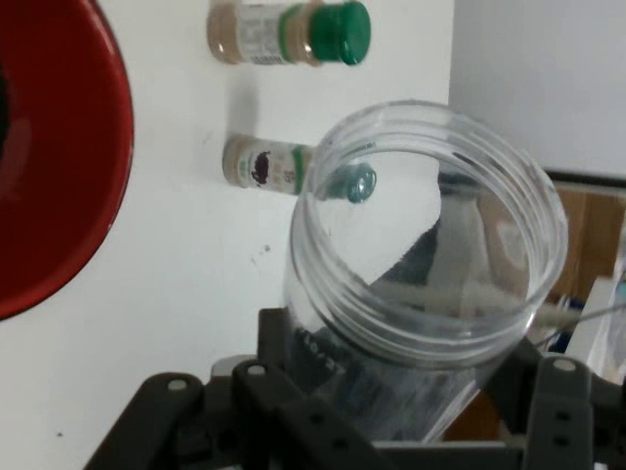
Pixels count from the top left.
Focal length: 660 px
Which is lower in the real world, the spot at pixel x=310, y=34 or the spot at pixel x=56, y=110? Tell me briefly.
The spot at pixel x=56, y=110 is lower.
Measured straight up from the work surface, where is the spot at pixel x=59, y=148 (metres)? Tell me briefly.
It's 0.030 m up.
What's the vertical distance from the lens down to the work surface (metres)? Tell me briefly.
It's 0.291 m up.
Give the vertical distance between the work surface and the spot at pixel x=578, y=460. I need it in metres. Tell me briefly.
Its height is 0.280 m.
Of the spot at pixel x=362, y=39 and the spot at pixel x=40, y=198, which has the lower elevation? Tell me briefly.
The spot at pixel x=40, y=198 is lower.
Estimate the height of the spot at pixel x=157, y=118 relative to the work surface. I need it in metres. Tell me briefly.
Its height is 0.000 m.
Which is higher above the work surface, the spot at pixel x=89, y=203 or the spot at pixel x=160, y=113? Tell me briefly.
The spot at pixel x=89, y=203 is higher.
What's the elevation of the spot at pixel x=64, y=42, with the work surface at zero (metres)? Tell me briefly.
It's 0.043 m up.
